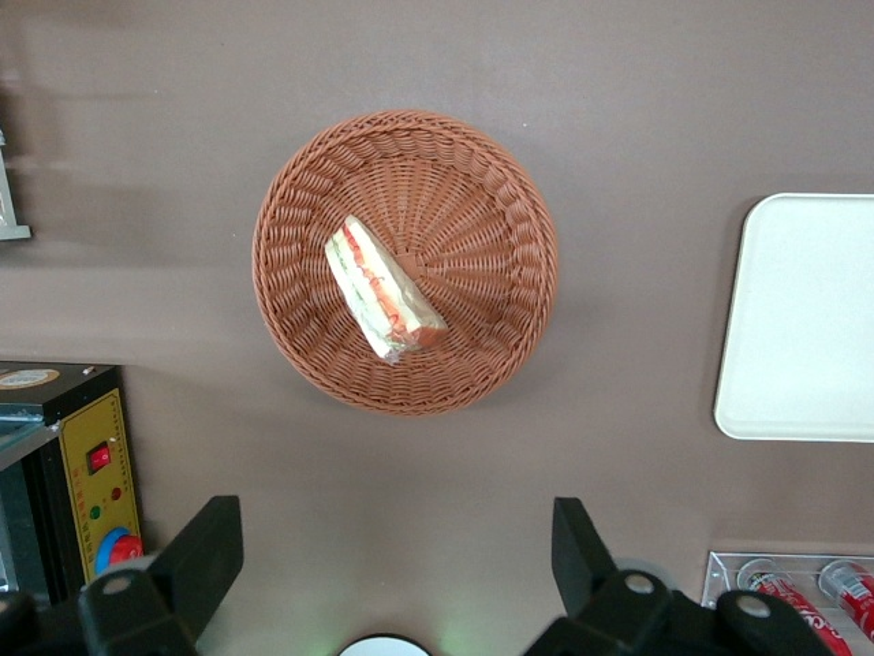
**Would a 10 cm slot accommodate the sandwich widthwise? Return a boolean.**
True

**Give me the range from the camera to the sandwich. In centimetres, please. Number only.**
46.3

